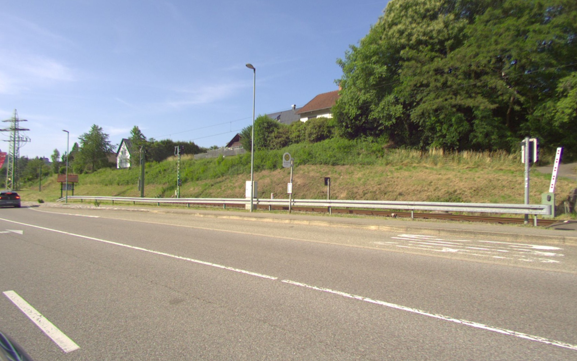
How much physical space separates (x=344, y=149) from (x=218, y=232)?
75.5 ft

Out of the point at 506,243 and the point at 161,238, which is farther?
the point at 161,238

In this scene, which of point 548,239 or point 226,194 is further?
point 226,194

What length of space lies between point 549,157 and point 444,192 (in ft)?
40.4

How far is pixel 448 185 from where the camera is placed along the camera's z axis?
2177 cm

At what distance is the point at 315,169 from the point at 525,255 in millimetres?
24425

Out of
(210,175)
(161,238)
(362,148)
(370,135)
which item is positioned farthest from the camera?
(210,175)

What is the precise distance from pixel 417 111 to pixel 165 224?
926 inches

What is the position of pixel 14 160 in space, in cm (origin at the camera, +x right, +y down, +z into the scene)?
(-4580, -320, 5529)

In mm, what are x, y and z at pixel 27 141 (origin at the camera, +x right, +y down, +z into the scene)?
(-43215, -6254, 54670)

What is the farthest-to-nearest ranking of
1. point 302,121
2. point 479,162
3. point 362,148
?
point 302,121
point 362,148
point 479,162

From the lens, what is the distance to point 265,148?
43979 millimetres

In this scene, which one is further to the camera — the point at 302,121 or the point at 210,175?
the point at 302,121

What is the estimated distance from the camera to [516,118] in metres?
31.6

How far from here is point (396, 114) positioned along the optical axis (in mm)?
27871

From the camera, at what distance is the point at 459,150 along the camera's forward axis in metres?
30.2

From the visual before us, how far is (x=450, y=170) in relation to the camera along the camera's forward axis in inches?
940

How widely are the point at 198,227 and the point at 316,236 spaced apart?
5.15 m

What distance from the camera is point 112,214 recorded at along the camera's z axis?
71.3ft

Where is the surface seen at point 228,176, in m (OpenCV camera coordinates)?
(-7.64, -0.43, 42.51)

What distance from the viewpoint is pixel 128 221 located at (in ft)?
53.9

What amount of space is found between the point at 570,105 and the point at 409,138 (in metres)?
12.6

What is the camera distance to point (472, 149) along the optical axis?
30.0 m
